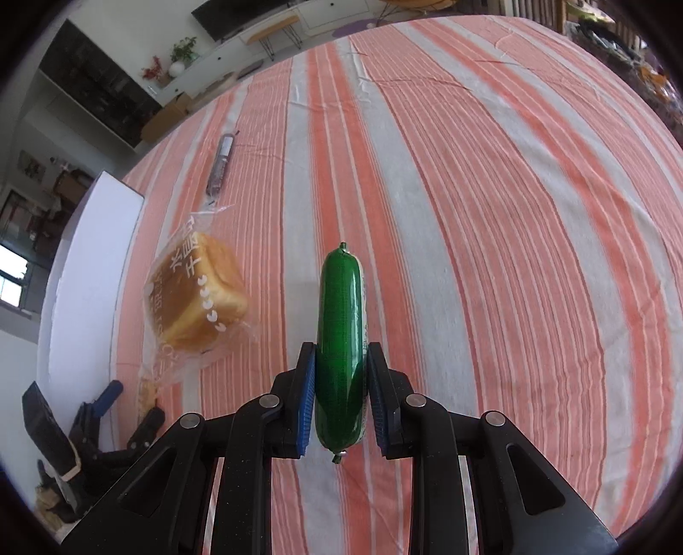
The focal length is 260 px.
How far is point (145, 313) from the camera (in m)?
0.166
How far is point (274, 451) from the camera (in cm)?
6.4
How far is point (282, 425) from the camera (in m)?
0.069
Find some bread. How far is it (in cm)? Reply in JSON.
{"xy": [197, 295], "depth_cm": 14.4}
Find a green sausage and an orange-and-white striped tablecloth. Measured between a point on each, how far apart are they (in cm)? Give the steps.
Green sausage: at (342, 342), depth ~ 10.3 cm
Orange-and-white striped tablecloth: at (491, 214), depth ~ 14.0 cm
Difference across the image ~ 11.5 cm
Depth difference = 14.0 - 10.3 = 3.7 cm
Total distance = sqrt(difference across the image**2 + depth difference**2) = sqrt(11.5**2 + 3.7**2) = 12.1 cm
